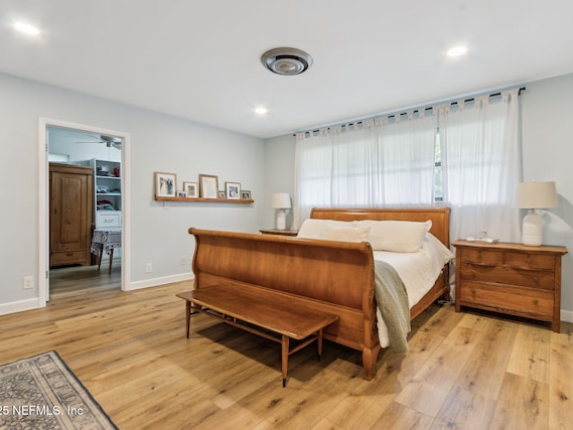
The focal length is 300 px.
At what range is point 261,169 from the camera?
5.78 m

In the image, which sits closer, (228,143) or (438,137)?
(438,137)

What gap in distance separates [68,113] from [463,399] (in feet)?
14.9

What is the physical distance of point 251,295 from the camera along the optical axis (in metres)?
2.61

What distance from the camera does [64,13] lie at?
2.15 meters

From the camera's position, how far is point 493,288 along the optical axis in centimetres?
297

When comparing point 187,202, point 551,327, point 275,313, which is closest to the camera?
point 275,313

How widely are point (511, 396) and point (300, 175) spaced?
3.96 meters

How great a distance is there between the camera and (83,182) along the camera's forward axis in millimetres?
5834

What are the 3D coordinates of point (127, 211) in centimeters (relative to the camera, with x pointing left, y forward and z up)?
(209, 402, 4)

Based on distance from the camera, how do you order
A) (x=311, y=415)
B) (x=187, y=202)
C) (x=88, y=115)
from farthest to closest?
(x=187, y=202) → (x=88, y=115) → (x=311, y=415)

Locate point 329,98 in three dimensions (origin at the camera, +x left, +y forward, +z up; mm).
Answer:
(-532, 3645, 1423)

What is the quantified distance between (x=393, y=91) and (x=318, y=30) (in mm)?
1472

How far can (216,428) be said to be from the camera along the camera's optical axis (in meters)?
1.52

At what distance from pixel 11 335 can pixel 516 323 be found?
4.60 m

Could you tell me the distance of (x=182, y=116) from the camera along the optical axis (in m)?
4.46

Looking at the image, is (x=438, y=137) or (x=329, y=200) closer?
(x=438, y=137)

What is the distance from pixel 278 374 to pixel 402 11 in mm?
2612

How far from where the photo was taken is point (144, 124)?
415 centimetres

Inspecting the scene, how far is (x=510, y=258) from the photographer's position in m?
2.87

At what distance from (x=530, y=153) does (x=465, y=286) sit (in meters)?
1.56

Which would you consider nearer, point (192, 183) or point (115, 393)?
point (115, 393)

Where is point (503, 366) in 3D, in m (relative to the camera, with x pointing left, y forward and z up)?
(-1.54, 2.09, -1.07)
